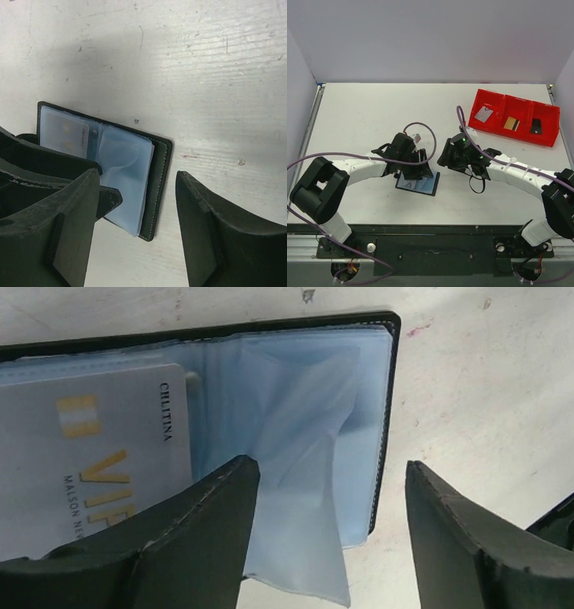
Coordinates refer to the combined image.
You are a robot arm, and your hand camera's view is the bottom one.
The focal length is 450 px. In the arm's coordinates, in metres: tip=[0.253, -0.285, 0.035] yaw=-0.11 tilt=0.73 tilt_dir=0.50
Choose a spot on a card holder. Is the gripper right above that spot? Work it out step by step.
Card holder: at (380, 423)
Spot straight below the gripper: (312, 454)
Offset right in the picture ≈ 0.034 m
Offset up in the picture ≈ -0.001 m
Picture right, in the arm's axes = (cos(yaw), sin(yaw)) = (cos(-0.11), sin(-0.11)) = (0.994, -0.110)
Picture up, in the arm's axes = (-sin(yaw), cos(yaw)) = (0.110, 0.994)
Move = offset right × picture right + offset up × picture up = 0.034 × (0.994, -0.110) + (-0.001) × (0.110, 0.994) = (0.034, -0.005) m
Goal = tip + move = (0.253, -0.285) + (0.034, -0.005) = (0.287, -0.290) m
Length of the move = √(0.034² + (-0.005)²) = 0.034 m
Lined up (within 0.02 m)? 0.034 ≥ 0.02, so no
